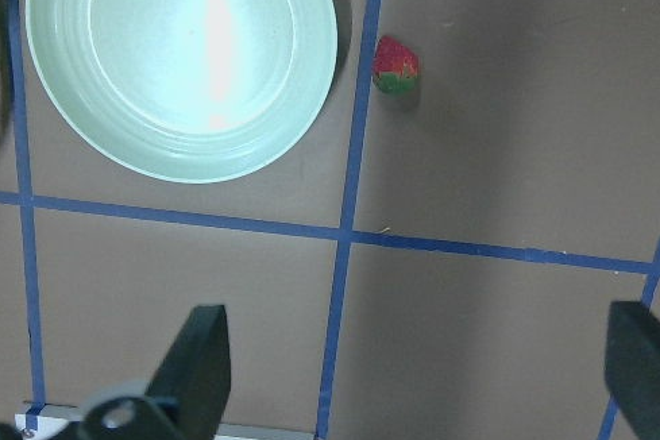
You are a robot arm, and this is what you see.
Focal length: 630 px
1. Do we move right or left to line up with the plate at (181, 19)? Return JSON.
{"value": "left"}
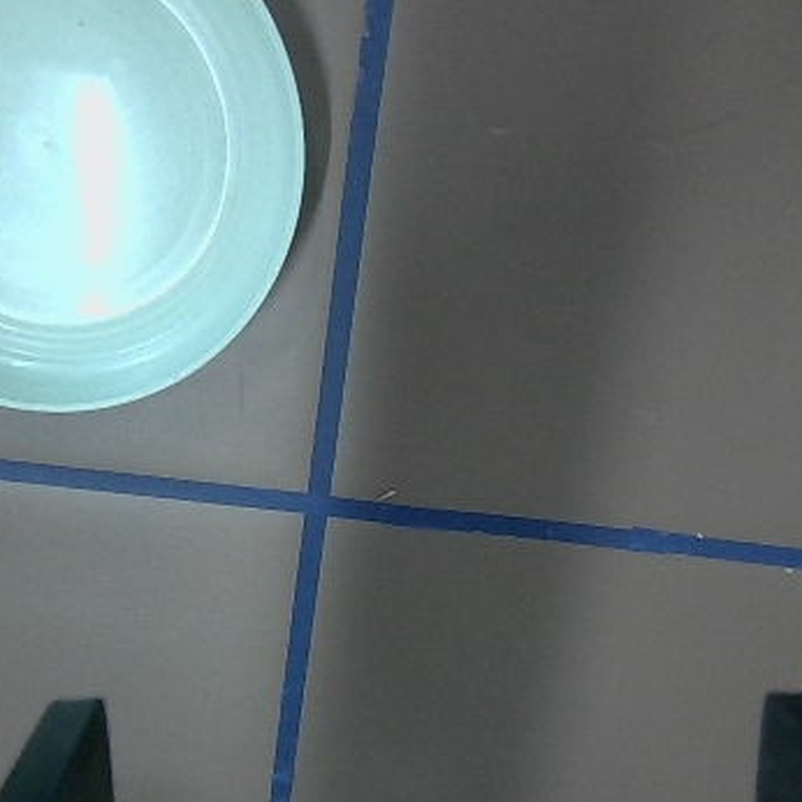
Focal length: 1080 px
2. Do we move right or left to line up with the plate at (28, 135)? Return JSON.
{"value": "left"}
